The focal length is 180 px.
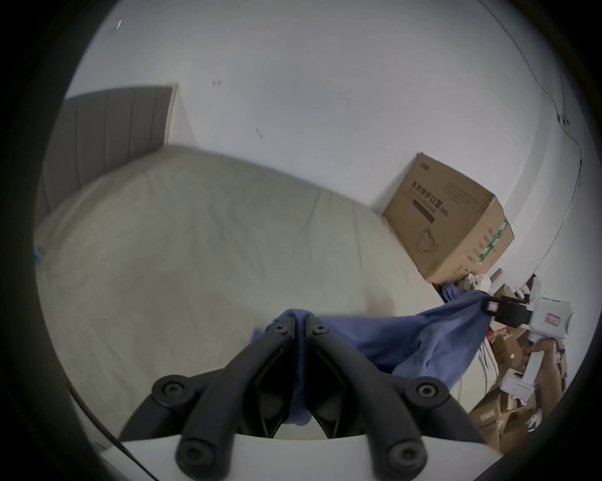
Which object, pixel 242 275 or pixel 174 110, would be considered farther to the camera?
pixel 174 110

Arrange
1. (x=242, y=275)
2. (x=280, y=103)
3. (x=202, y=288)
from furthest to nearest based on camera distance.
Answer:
(x=280, y=103)
(x=242, y=275)
(x=202, y=288)

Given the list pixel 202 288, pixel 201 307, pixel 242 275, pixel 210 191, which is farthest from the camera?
pixel 210 191

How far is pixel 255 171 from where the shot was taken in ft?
2.719

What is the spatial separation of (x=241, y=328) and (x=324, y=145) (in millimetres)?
956

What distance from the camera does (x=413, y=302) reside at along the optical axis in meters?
0.513

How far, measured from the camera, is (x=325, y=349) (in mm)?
70

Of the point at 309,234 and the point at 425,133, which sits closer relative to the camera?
the point at 309,234

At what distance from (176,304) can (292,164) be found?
3.009 ft

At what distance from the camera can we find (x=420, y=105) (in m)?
0.684

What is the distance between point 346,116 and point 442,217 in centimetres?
71.5

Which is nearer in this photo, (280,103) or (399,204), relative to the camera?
(280,103)

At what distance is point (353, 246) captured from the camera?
0.630m

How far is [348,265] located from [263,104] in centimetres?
89.3

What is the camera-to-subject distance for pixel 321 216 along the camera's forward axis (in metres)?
0.706

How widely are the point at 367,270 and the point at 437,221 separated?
504 millimetres

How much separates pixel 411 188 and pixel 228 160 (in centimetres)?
106.7

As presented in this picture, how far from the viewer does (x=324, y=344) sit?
73 millimetres

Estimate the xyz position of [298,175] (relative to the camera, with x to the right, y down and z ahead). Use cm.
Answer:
(-1.7, -39.1, 100.5)

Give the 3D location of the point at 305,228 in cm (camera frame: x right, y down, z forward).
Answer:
(1.5, -4.2, 59.5)

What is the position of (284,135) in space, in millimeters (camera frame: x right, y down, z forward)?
(-92, -578, 857)

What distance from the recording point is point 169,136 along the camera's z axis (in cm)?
77.4

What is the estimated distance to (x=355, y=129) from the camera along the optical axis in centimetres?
83.2
